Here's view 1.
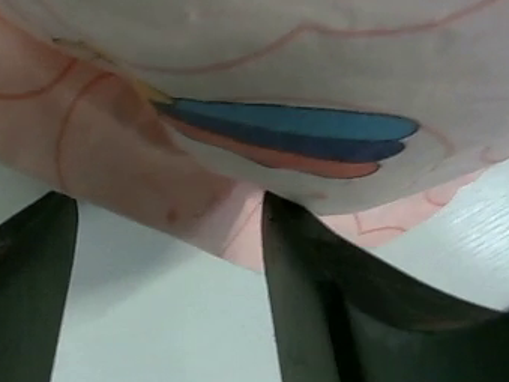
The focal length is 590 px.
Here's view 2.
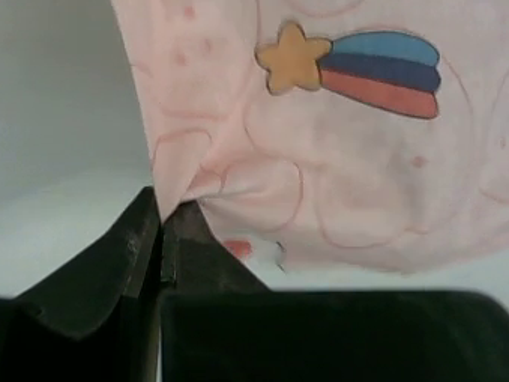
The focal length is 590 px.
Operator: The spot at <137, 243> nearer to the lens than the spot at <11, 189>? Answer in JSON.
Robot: {"answer": true}
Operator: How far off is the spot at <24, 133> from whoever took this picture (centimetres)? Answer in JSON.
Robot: {"answer_cm": 29.2}
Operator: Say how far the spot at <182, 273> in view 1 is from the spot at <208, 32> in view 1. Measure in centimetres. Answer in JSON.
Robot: {"answer_cm": 12.5}
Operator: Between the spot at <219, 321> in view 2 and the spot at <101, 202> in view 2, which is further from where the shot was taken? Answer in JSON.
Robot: {"answer": "spot at <101, 202> in view 2"}
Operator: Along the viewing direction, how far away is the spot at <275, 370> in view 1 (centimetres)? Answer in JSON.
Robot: {"answer_cm": 24.9}
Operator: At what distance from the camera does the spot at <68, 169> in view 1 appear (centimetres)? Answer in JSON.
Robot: {"answer_cm": 13.3}
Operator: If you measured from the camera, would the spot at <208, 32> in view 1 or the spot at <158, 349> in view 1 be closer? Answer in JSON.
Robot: {"answer": "spot at <208, 32> in view 1"}
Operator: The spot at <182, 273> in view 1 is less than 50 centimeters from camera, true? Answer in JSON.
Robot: {"answer": true}
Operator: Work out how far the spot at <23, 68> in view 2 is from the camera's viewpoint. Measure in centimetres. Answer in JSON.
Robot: {"answer_cm": 27.8}
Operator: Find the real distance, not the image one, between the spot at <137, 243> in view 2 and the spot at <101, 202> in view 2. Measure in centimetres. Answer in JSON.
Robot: {"answer_cm": 22.4}
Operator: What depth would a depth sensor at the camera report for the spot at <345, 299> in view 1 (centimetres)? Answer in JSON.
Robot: {"answer_cm": 8.1}
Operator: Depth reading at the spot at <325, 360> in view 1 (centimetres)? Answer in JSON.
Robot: {"answer_cm": 8.6}
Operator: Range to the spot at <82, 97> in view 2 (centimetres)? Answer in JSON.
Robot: {"answer_cm": 29.1}
